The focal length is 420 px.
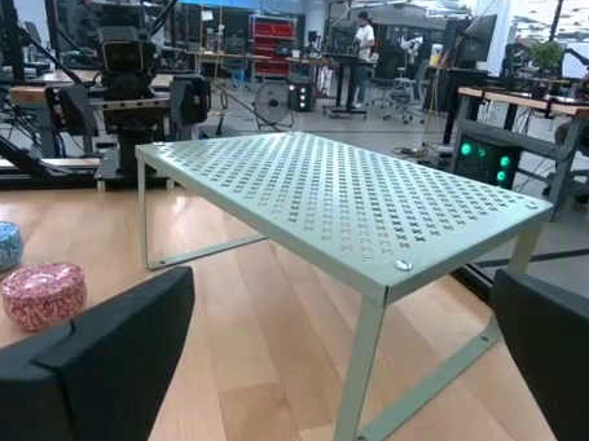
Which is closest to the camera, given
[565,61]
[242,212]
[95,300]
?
[242,212]

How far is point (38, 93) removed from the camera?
1.741 metres

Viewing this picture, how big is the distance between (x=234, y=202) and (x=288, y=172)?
0.084 m

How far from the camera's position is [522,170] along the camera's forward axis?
11.334ft

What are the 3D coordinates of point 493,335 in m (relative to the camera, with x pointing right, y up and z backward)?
(0.190, -0.110, -0.394)

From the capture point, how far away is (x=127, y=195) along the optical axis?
678 mm

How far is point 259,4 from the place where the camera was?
4774 millimetres

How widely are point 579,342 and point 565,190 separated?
3692 mm

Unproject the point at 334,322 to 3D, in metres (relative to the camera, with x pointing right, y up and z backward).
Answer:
(0.038, -0.097, -0.399)

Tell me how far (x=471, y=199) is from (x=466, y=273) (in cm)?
18.3

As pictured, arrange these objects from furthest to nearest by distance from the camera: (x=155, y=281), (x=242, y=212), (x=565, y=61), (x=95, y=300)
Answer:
(x=565, y=61) → (x=95, y=300) → (x=242, y=212) → (x=155, y=281)

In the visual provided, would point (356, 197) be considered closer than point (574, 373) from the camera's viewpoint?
No

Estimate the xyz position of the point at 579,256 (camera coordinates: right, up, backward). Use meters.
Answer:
(1.787, -0.228, -2.559)

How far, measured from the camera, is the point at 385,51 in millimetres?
4863

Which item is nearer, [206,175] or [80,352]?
[80,352]

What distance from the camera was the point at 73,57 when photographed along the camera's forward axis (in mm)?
2403

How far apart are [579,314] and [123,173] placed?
710 mm

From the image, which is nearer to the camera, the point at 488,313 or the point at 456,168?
the point at 488,313

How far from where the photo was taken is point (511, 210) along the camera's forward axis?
0.316 meters

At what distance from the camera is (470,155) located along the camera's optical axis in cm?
351.7

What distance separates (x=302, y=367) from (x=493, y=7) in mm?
4986

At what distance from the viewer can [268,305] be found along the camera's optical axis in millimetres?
419

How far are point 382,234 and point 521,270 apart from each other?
0.618 feet
